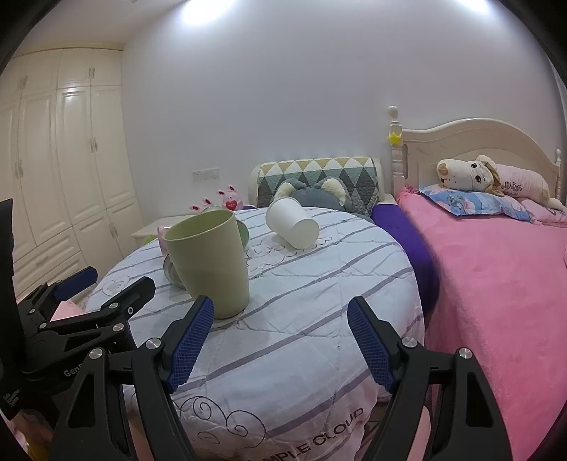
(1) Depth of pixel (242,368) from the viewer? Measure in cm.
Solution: 15 centimetres
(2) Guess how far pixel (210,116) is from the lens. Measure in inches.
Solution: 50 inches
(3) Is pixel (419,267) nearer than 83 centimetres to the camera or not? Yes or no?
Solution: yes
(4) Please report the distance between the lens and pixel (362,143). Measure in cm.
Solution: 109 centimetres
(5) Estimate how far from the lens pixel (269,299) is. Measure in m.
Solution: 0.24 metres
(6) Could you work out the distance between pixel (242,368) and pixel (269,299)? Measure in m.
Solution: 0.09 metres
